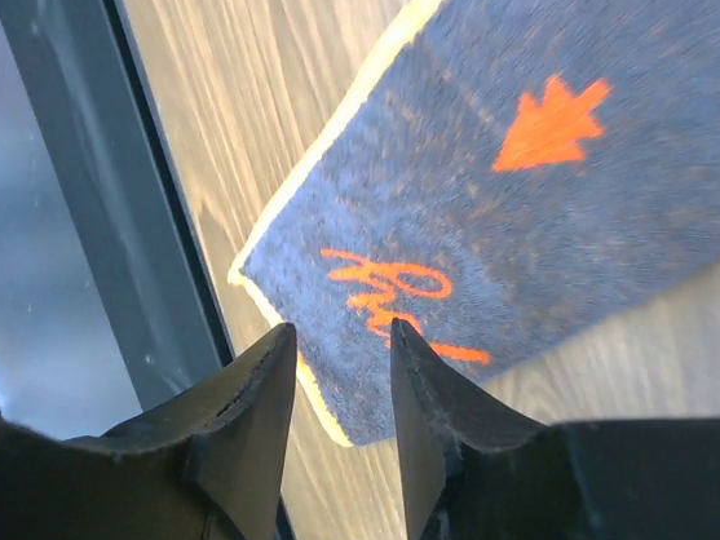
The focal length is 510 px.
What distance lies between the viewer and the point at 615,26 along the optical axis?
0.14m

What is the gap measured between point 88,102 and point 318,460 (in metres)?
0.27

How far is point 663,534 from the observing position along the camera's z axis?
3.0cm

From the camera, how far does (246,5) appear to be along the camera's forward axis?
0.23 m

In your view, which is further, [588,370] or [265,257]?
[265,257]

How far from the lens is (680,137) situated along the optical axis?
14.6 centimetres

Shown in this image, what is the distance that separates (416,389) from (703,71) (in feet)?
0.39

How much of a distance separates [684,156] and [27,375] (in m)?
0.64

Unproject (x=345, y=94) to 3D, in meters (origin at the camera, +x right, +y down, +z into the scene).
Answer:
(-0.006, -0.074, 0.216)

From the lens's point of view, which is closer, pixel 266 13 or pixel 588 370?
pixel 588 370

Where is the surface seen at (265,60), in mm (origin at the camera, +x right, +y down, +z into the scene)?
(-44, -98, 237)

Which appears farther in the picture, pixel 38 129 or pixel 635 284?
pixel 38 129

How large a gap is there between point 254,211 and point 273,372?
0.18 m

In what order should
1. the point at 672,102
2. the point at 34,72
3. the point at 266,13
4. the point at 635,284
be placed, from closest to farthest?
1. the point at 672,102
2. the point at 635,284
3. the point at 266,13
4. the point at 34,72

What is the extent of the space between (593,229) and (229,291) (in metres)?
0.21

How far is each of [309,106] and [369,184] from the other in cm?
4.6

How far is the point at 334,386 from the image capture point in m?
0.27

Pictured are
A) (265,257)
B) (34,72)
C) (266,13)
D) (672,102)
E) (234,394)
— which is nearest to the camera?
(234,394)

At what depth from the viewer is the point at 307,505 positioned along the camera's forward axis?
1.047ft

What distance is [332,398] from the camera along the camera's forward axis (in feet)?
0.90

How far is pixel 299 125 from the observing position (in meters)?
0.24

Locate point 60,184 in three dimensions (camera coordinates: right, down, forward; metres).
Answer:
(-0.229, -0.066, 0.387)

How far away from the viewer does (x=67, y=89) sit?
343 mm
